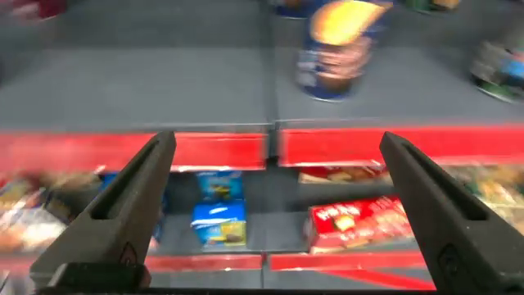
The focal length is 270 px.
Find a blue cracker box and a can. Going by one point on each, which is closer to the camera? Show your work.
Blue cracker box: at (219, 217), depth ≈ 46.5 cm
Can: at (345, 27), depth ≈ 21.4 cm
Compare the depths: 21.4 < 46.5
Answer: can
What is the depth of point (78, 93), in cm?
29.2
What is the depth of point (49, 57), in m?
0.330
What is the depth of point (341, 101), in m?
0.273
